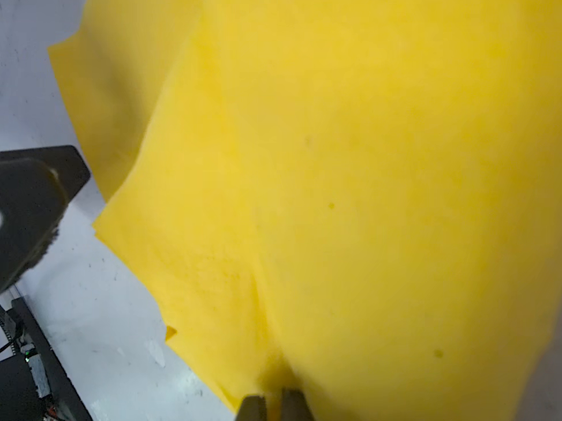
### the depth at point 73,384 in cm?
Around 30.3 cm

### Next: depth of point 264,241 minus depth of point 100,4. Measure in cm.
Around -4.5 cm

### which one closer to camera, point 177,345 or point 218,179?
Point 218,179

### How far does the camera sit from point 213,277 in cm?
Around 9.3 cm

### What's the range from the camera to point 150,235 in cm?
Around 9.9 cm

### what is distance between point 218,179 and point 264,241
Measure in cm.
Around 1.7 cm

